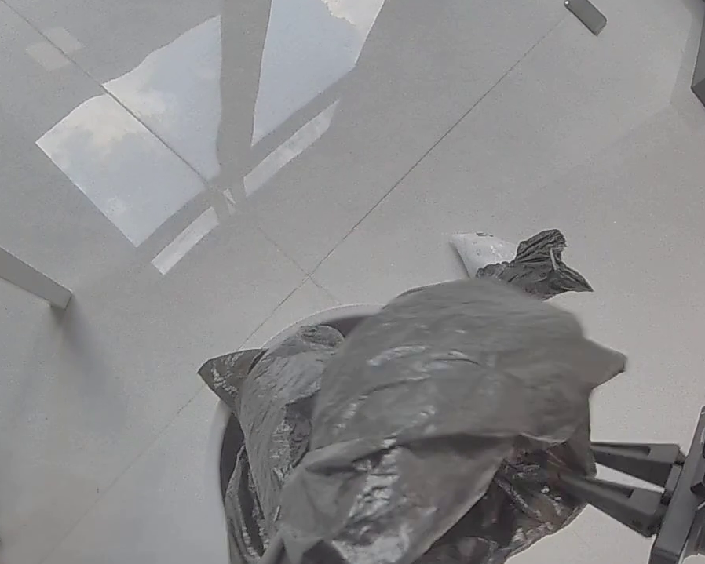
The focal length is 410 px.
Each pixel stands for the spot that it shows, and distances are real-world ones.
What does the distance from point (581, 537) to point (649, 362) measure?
349 millimetres

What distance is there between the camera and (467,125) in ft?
2.23

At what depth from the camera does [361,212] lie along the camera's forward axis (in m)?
0.58

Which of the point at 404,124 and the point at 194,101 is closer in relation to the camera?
the point at 194,101

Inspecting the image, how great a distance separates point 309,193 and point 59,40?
0.49 meters

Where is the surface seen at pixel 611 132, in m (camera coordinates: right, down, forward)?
(0.585, -0.341, 0.817)

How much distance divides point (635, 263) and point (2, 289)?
3.482 ft

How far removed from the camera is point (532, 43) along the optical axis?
812 millimetres

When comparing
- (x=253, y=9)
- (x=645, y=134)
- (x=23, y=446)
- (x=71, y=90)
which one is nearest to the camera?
(x=23, y=446)

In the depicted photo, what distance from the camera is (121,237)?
0.47 m

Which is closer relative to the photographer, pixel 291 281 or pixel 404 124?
pixel 291 281

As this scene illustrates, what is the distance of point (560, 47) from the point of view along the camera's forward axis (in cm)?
84.5

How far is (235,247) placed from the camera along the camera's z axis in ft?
1.68

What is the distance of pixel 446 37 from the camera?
72.8 centimetres

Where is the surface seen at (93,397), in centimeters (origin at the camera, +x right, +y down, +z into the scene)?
(-30.9, 13.6, 41.5)

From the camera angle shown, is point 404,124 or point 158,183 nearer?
point 158,183

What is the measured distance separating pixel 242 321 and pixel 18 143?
0.42m

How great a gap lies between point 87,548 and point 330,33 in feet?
2.80

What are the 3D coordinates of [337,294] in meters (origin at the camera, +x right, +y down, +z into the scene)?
(-0.019, 0.017, 0.539)

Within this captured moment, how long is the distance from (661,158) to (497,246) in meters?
0.68

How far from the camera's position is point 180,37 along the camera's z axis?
0.56m

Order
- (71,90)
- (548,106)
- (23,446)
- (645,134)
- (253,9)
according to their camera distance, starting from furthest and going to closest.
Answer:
1. (645,134)
2. (548,106)
3. (253,9)
4. (71,90)
5. (23,446)

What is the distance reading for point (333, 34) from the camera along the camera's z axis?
64.8cm
